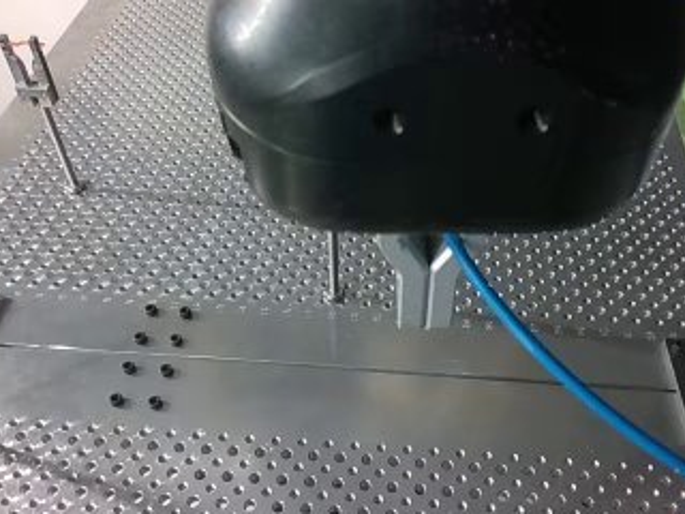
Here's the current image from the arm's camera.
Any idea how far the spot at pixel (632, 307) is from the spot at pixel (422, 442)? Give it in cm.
About 24.2 cm.
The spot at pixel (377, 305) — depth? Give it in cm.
About 58.6 cm.
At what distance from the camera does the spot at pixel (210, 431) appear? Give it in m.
I'd estimate 0.502 m.
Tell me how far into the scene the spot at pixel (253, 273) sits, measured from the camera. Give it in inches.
24.2 in from the camera.
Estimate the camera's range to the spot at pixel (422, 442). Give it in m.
Somewhere near 0.495 m.
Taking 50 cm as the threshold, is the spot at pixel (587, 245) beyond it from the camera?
yes
